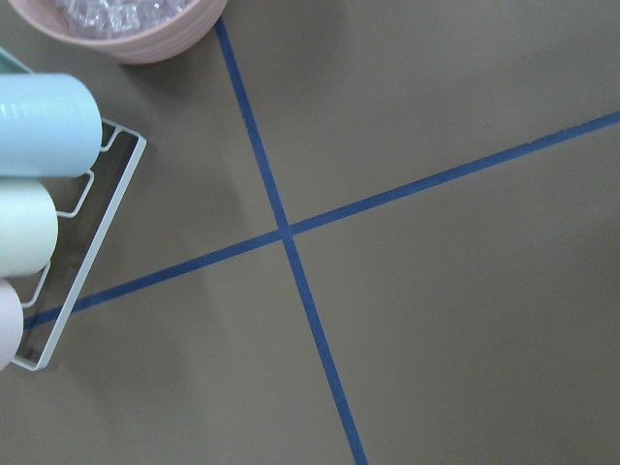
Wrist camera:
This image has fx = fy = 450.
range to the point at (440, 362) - 39.0 cm
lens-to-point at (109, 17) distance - 39.2 cm
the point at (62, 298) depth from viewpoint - 41.4 cm
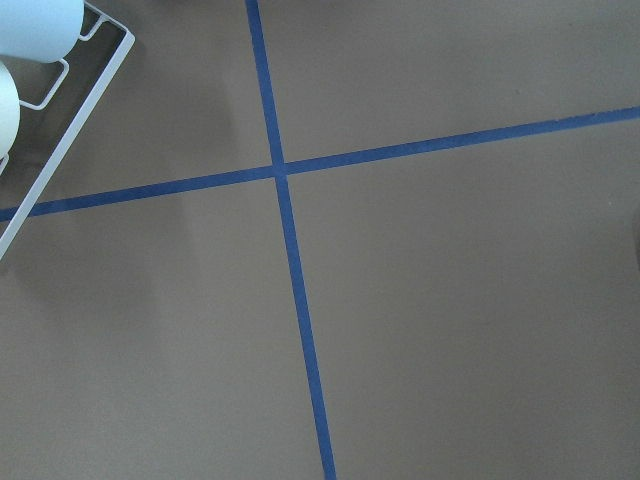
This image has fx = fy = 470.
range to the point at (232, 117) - 38.3 cm
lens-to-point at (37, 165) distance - 37.8 cm
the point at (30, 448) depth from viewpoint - 38.2 cm
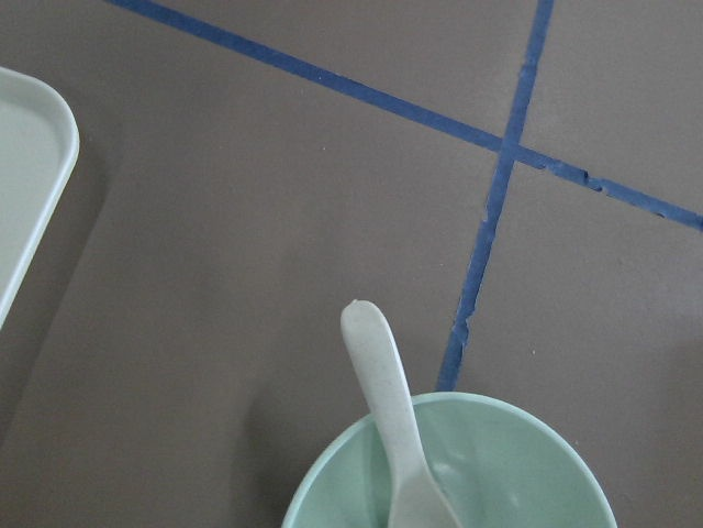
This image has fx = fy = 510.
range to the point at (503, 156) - 29.0 cm
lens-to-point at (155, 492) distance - 22.6 cm
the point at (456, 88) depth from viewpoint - 29.5 cm
